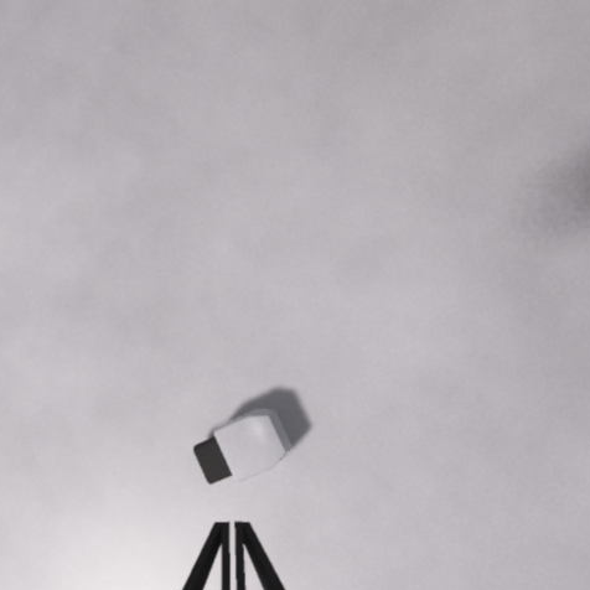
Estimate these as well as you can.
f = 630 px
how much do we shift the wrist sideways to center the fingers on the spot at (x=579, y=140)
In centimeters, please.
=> That's 10.2 cm to the right.
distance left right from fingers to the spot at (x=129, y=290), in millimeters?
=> Close to 37 mm to the left.
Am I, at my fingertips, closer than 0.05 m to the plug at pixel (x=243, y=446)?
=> No
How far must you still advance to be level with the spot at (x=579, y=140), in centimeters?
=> Still 8.3 cm.
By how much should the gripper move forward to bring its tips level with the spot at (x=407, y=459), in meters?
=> It's 0.074 m.
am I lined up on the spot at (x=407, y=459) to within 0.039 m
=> No
